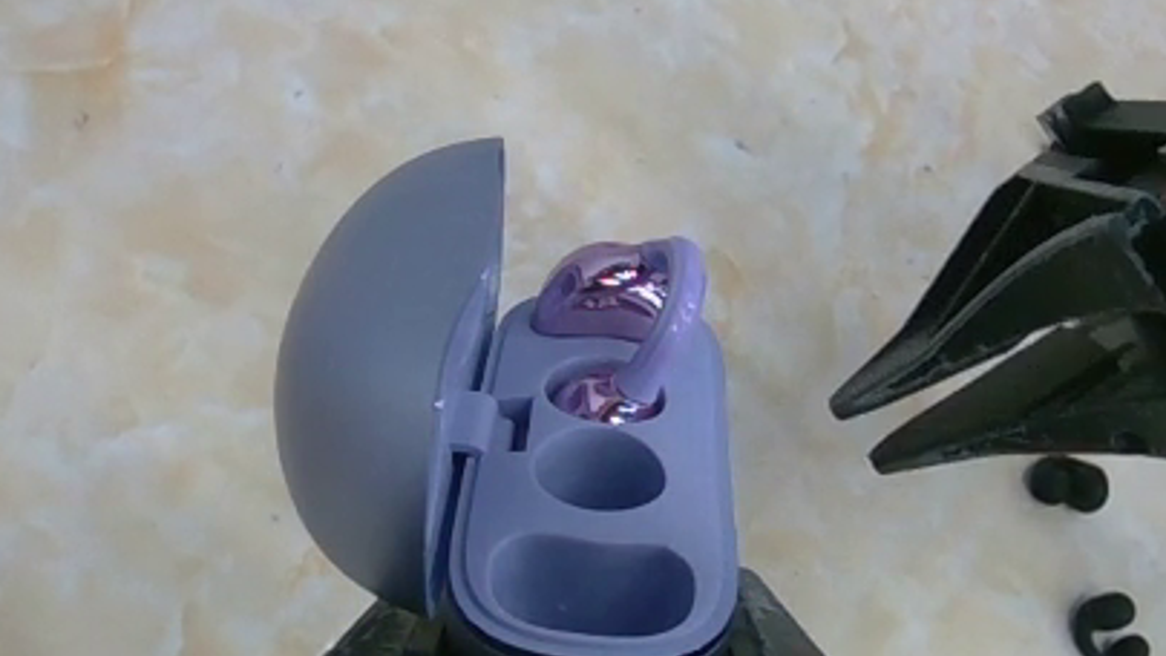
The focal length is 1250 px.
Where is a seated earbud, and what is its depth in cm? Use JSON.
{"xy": [623, 283], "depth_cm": 14.0}
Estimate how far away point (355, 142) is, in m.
0.386
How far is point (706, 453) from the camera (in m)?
0.126
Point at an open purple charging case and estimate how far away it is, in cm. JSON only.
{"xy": [585, 525], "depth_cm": 11.6}
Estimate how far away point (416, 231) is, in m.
0.121
